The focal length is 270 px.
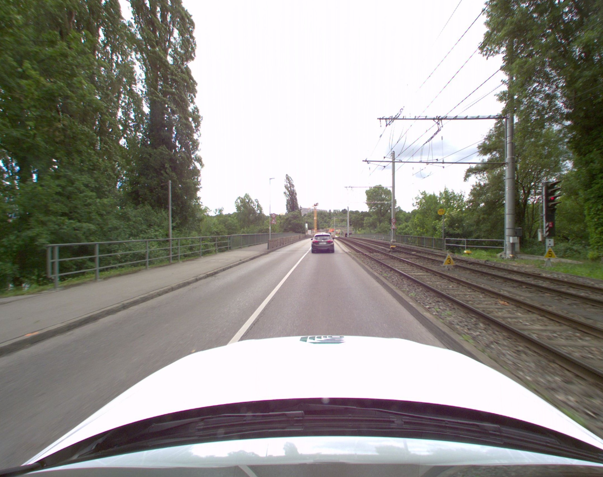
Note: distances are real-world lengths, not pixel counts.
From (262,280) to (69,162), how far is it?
9702 millimetres

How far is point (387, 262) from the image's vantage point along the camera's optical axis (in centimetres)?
1433

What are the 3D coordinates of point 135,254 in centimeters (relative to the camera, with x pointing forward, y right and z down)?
(1258, -729, 67)

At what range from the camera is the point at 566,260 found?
11.6m

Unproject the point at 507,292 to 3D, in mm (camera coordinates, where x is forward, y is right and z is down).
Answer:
(7014, 5595, 1443)

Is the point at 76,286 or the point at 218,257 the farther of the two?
the point at 218,257

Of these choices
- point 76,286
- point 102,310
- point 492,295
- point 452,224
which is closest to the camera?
point 102,310

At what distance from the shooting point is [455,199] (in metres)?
24.0

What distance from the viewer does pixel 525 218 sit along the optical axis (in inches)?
730

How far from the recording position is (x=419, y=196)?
28.1 meters

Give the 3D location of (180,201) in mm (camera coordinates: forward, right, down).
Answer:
(19592, -8365, -2585)

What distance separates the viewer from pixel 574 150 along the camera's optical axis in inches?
471

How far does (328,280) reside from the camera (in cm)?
878

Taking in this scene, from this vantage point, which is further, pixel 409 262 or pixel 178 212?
pixel 178 212

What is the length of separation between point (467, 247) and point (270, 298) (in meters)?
19.1

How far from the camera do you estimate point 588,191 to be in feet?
36.4

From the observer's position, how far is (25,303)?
6382mm

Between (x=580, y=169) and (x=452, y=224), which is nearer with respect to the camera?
(x=580, y=169)

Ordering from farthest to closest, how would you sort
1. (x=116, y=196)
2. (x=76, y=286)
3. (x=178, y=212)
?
(x=178, y=212), (x=116, y=196), (x=76, y=286)

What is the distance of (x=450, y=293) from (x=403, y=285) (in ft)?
4.08

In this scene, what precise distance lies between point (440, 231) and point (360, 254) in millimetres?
7760

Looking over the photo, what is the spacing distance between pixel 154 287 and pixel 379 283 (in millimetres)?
6517

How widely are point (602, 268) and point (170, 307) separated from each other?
13799mm
